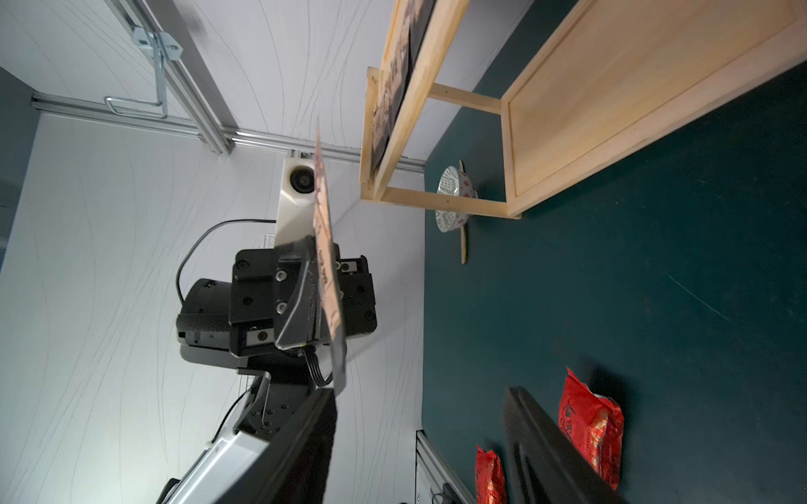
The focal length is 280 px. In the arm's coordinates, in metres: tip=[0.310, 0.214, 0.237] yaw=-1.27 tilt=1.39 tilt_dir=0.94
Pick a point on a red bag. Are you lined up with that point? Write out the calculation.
Red bag: pixel (589, 415)
Going straight down, the gripper lands at: (803, 402)
Gap right in the picture ≈ -0.122 m
Gap up in the picture ≈ -0.013 m
Picture right, in the arm's axes = (cos(yaw), sin(yaw)) = (cos(-1.27), sin(-1.27)) = (0.296, -0.955)
Picture up, in the arm's axes = (-sin(yaw), cos(yaw)) = (0.955, 0.296)
Move = gap right · picture right + gap up · picture up = -0.122 · (0.296, -0.955) + (-0.013) · (0.955, 0.296) = (-0.049, 0.113) m
New position = tip + move = (0.310, 0.214) + (-0.049, 0.113) = (0.261, 0.327) m
Distance to move = √((-0.049)² + 0.113²) = 0.123 m
Lined up (within 0.02 m)? 0.123 ≥ 0.02, so no
